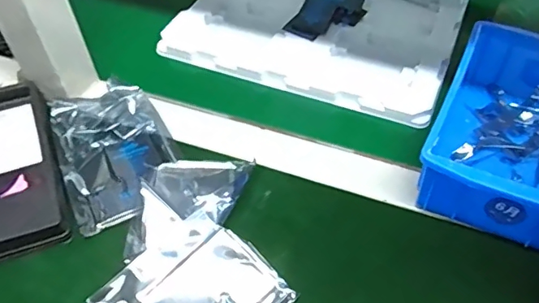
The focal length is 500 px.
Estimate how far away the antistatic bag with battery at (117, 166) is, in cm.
40.0
